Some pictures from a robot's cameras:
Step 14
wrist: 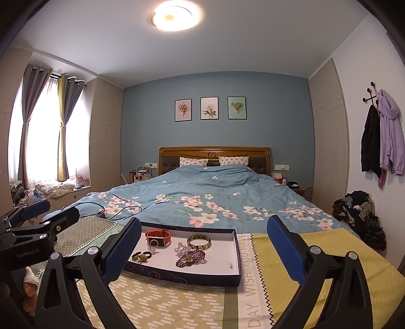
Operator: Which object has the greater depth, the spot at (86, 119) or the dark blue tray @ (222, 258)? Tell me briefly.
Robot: Looks like the spot at (86, 119).
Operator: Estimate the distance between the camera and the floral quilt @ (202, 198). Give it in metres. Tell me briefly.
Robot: Depth: 1.01 meters.
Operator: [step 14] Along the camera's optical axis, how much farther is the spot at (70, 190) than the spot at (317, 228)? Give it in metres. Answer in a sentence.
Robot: The spot at (70, 190) is 1.11 meters farther back.
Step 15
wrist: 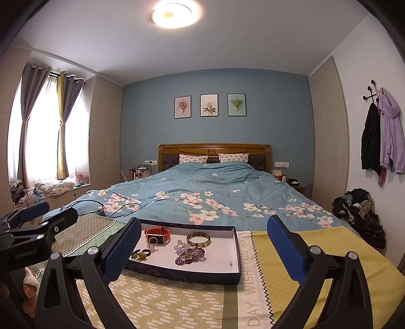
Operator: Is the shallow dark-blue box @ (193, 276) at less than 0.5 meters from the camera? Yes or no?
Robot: yes
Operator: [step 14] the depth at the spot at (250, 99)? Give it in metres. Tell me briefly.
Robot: Approximately 2.25 meters.
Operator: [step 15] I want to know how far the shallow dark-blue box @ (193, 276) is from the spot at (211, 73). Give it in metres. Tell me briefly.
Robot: About 2.83 meters, straight-line.
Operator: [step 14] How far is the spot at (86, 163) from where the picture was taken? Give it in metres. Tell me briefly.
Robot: Around 2.02 meters.
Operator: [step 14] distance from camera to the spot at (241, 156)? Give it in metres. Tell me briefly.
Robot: Close to 2.29 meters.
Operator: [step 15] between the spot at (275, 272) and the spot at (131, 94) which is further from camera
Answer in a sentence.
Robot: The more distant is the spot at (131, 94).
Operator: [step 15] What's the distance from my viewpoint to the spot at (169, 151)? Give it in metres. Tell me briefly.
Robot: 2.50 meters.
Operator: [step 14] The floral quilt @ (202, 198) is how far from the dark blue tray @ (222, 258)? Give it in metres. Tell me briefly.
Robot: About 0.69 meters.
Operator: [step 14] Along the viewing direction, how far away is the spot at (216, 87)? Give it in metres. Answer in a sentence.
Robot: The camera is 2.33 meters from the spot at (216, 87).
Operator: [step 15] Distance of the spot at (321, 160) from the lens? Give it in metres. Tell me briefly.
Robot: About 1.91 meters.
